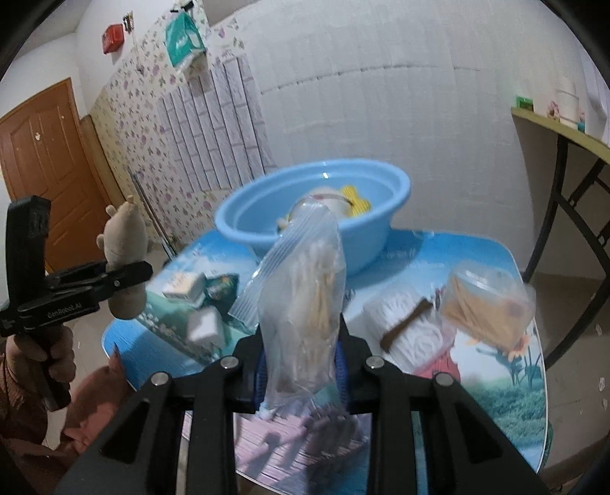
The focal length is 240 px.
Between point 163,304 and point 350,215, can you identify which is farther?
point 163,304

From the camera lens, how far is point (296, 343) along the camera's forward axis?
10.5 centimetres

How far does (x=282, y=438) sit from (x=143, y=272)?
7.35 inches

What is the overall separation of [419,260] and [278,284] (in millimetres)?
230

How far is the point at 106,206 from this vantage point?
1.499 metres

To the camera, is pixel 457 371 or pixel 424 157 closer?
pixel 457 371

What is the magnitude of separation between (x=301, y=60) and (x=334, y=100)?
7.49 inches

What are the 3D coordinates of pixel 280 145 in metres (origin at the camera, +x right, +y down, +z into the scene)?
(-0.085, -0.433, 0.831)

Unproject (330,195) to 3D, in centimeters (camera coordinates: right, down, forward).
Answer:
(3.2, -7.1, 26.2)

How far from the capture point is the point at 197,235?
1.435 meters

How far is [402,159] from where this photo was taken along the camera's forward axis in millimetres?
686

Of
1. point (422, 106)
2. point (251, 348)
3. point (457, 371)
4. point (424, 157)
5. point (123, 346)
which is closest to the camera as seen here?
point (251, 348)

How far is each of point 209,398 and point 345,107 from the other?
2.667 feet

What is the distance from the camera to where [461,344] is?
0.558ft

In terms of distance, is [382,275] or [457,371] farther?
[382,275]

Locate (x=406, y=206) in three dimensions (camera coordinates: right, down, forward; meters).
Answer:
(0.383, -0.188, 0.787)

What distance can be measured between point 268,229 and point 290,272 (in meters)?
0.269

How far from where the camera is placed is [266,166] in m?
0.919

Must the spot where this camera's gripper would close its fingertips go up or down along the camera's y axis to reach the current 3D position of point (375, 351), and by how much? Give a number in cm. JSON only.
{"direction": "down", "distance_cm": 4.9}

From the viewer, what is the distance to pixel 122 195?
1.556 meters

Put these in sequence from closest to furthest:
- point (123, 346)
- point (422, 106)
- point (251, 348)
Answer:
point (251, 348)
point (123, 346)
point (422, 106)

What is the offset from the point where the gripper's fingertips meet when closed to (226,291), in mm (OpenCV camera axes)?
(-101, 9, 164)

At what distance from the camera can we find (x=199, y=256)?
41.1cm

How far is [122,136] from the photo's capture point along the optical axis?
1.095 meters

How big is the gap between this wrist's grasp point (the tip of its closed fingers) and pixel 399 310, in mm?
103

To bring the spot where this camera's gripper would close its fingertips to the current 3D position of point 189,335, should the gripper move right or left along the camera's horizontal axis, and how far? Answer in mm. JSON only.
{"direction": "left", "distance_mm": 120}

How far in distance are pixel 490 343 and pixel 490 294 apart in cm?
5.5
